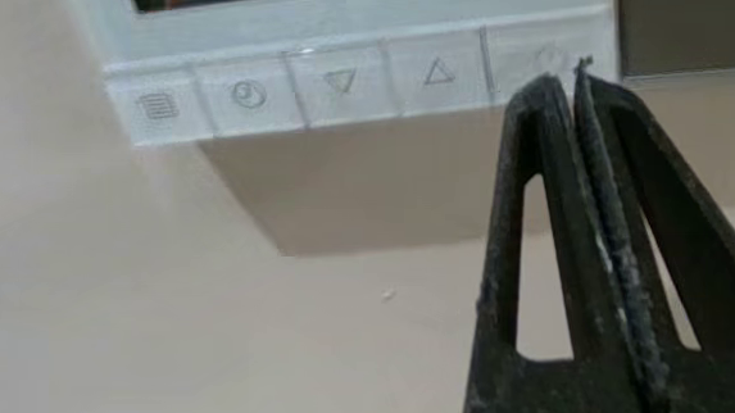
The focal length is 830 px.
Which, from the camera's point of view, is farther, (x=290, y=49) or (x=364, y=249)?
(x=364, y=249)

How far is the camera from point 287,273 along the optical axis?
199 millimetres

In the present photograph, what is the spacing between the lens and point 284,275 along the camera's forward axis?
0.657 feet

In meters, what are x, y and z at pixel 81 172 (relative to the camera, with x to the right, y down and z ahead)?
(-0.062, -0.008, 0.188)

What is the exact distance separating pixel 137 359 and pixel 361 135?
9.7 centimetres

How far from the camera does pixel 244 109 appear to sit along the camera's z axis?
148 mm

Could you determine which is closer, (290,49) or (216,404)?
(290,49)

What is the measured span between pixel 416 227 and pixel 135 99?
0.220 ft

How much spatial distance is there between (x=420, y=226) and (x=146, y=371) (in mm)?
92

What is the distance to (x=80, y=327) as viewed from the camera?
0.222m

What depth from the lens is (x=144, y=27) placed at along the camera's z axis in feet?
0.459

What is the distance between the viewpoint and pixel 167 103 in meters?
0.149

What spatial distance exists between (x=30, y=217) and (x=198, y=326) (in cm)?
4.7

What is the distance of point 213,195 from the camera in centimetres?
18.7

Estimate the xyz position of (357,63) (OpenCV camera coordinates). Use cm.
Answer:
(-0.1, -2.4, 13.9)

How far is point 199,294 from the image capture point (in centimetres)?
20.8

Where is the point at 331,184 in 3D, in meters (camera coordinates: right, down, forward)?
(-0.007, -0.005, 0.180)

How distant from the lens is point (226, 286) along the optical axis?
0.205 meters

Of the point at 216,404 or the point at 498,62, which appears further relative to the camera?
the point at 216,404

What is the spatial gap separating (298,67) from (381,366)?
0.329ft

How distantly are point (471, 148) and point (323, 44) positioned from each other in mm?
44
